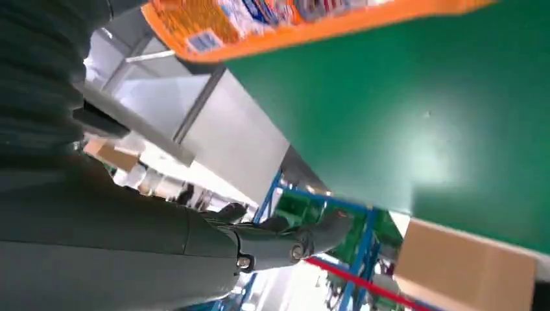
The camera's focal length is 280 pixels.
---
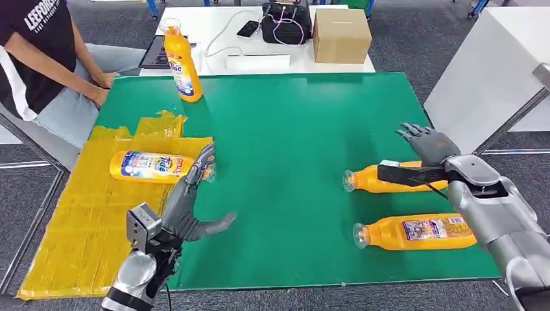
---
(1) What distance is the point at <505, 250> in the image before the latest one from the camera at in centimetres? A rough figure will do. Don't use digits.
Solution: forty-six centimetres
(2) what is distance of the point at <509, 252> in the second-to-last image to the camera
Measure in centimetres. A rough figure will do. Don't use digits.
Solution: forty-six centimetres
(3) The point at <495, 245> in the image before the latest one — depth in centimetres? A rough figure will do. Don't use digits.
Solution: forty-eight centimetres
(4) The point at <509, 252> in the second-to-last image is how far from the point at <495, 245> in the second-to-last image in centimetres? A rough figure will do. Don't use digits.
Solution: two centimetres
